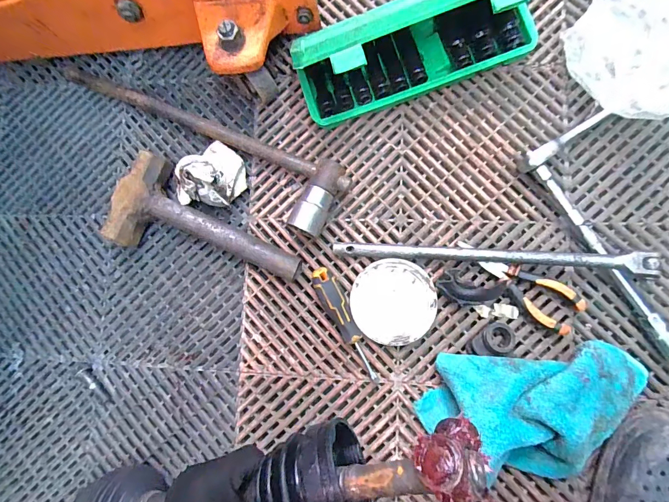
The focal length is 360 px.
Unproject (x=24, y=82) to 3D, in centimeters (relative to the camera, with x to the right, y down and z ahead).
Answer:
(-47.8, -26.1, 55.0)

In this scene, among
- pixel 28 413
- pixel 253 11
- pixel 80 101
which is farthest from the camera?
pixel 80 101

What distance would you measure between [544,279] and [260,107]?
0.43 metres

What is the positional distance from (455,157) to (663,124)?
0.24m

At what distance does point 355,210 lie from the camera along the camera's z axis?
466mm

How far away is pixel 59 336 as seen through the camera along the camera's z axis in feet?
1.62

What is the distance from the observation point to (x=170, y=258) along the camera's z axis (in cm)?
48.9

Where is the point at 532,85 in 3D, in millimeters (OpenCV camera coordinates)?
(251, -211, 453)

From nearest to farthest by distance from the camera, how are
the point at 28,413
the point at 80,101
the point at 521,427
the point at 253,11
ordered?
the point at 521,427, the point at 253,11, the point at 28,413, the point at 80,101

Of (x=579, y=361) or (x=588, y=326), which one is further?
(x=588, y=326)

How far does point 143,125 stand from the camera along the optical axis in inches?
20.31

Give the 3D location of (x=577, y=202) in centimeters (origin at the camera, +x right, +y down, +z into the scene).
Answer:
(29.7, -5.9, 43.6)

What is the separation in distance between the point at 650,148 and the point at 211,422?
2.086ft

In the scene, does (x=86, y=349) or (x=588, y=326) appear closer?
(x=588, y=326)

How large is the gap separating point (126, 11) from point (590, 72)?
555 mm

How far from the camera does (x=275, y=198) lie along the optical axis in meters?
0.48

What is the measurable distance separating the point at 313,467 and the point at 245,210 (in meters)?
0.33

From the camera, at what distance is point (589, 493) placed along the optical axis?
0.40m

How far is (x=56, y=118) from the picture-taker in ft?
1.77

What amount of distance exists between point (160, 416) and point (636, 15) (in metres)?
0.75

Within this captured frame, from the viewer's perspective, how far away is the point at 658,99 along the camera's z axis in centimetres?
37.7

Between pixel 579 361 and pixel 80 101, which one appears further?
pixel 80 101

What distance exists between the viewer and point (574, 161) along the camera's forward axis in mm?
440
